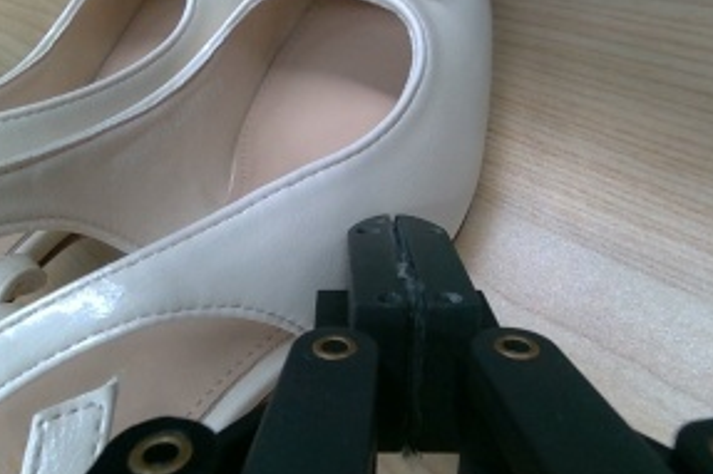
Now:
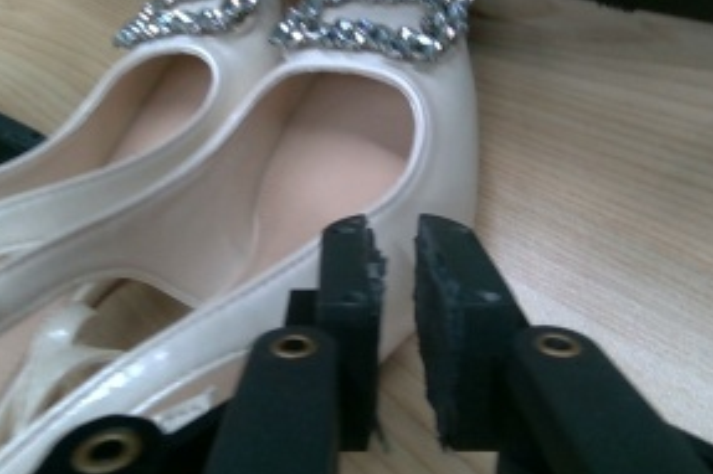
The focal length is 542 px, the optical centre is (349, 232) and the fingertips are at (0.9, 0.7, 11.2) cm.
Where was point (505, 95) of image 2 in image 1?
[529, 21]
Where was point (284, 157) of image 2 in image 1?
[268, 95]
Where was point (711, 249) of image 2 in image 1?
out of view
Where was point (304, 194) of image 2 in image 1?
[285, 137]
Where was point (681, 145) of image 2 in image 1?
out of view
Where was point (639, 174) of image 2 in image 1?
[703, 103]
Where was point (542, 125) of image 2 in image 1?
[576, 52]
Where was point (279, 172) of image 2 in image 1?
[262, 113]
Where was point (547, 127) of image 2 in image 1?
[585, 54]
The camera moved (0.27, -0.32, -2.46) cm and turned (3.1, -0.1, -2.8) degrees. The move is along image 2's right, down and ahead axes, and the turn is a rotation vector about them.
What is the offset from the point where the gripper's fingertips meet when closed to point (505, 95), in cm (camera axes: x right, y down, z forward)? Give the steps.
Same point in image 1: (529, 21)
Lens distortion: small
Without the rotation = (529, 21) rotated by (-3.1, 0.1, 2.8) degrees = (536, 63)
Shift in y = 63 - 95 = -32 px
Pixels from centre = 63 - 232 = -169 px
Depth = (focal length × move down - pixels from centre × move ahead) / shift = (542 × (-0.32) - (-169) × (-2.46)) / (-32) = (-173.44 - 415.74) / (-32) = -589.18 / (-32) = 18.4 cm
Right of the camera = (x - centre x) × depth / focal length = (505 - 349) × 18.4 / 542 = 5.3 cm
Down from the camera = (y - centre y) × depth / focal length = (95 - 232) × 18.4 / 542 = -4.7 cm
Offset = (right, down, depth) - fingertips = (5.3, -4.7, 18.4) - (0.9, 0.7, 11.2) = (4.4, -5.4, 7.2) cm
Is that point where the fingertips would close? no
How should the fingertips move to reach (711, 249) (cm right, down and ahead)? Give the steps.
Same point in image 1: out of view, so can't triangulate
Estimated depth ≈ 13.6 cm
Right of the camera = (x - centre x) × depth / focal length = (711 - 349) × 13.6 / 542 = 9.1 cm
Down from the camera = (y - centre y) × depth / focal length = (249 - 232) × 13.6 / 542 = 0.4 cm
Offset = (right, down, depth) - fingertips = (9.1, 0.4, 13.6) - (0.9, 0.7, 11.2) = (8.2, -0.3, 2.4) cm
Is that point where the fingertips would close? no
